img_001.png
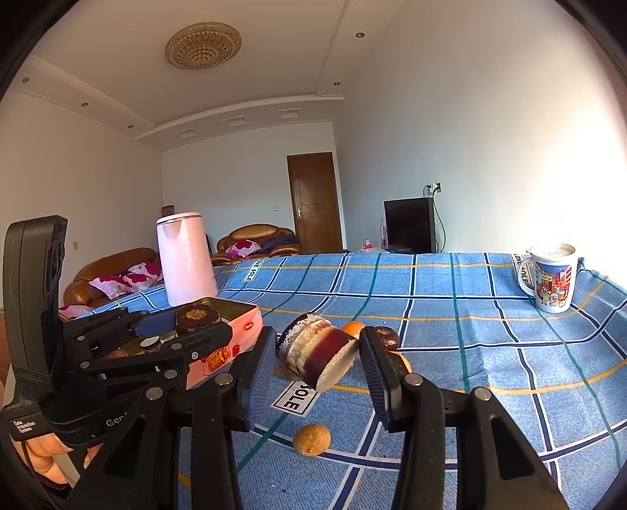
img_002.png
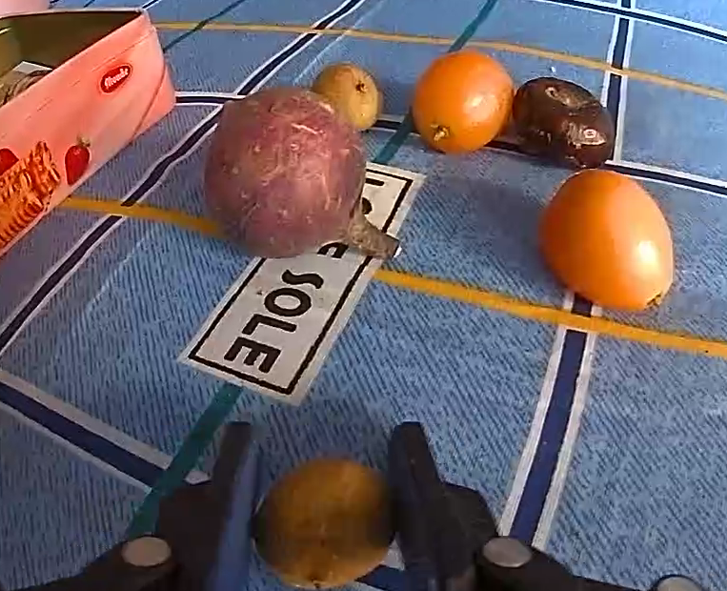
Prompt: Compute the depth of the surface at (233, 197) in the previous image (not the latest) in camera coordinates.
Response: 4.2 m

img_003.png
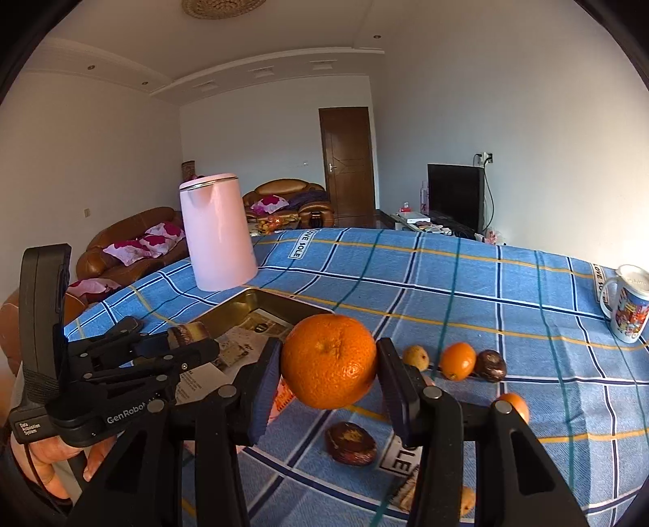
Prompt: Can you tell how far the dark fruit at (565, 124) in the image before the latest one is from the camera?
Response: 0.2 m

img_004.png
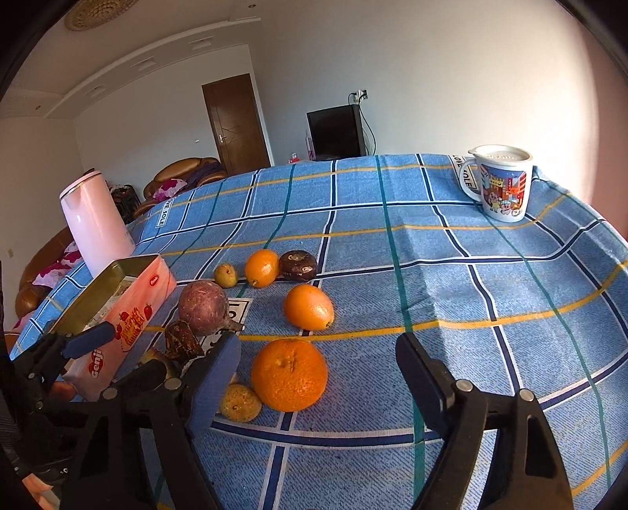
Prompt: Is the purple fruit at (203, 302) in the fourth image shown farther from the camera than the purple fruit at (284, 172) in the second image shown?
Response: yes

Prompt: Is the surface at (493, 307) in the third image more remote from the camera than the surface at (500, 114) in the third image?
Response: no

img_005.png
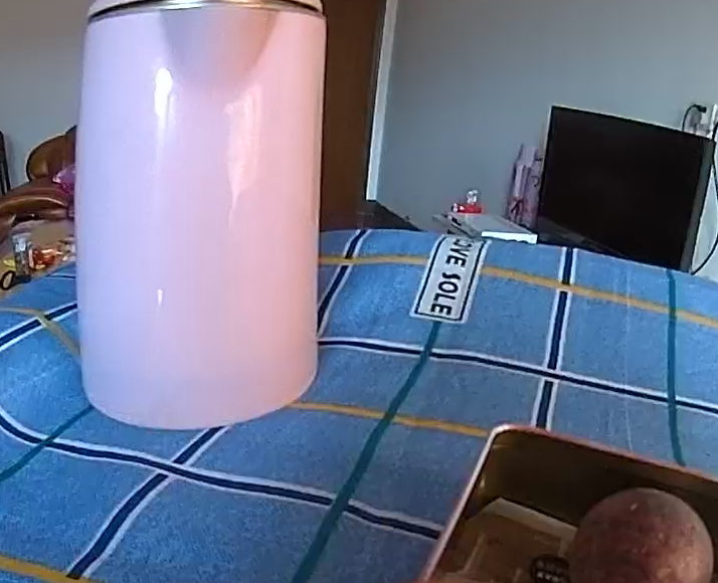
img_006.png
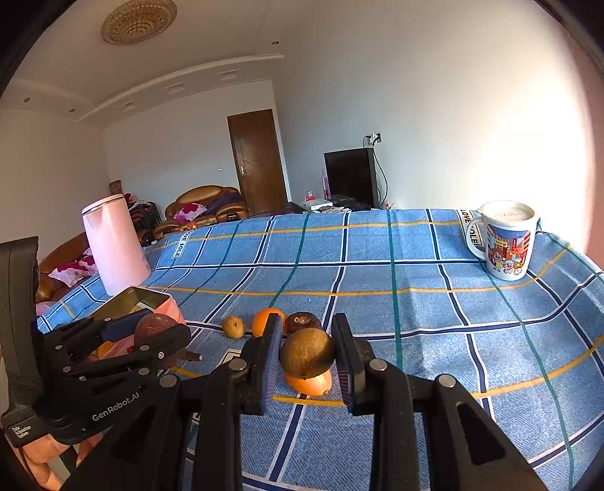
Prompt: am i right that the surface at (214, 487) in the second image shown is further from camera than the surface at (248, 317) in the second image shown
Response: no

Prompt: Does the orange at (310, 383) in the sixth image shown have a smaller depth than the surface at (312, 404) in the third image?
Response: no

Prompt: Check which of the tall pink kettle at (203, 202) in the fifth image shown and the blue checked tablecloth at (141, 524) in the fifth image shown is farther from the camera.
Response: the tall pink kettle

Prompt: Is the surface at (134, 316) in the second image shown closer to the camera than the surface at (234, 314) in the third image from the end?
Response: yes

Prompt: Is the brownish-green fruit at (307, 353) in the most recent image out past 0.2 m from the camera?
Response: no

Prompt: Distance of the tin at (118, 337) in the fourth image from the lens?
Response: 0.2 m

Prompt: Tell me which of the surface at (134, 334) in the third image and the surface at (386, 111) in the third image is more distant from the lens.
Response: the surface at (386, 111) in the third image

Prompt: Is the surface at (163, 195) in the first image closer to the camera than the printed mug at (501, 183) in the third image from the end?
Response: no

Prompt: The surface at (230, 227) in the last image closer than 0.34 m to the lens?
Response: no

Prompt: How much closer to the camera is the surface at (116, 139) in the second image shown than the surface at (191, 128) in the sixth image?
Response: 3.2 m

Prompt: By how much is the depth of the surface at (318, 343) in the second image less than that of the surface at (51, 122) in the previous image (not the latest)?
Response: 3.5 m

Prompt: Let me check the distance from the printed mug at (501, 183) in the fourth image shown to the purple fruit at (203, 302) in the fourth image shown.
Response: 0.4 m

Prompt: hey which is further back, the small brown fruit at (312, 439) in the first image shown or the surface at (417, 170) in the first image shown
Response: the surface at (417, 170) in the first image shown

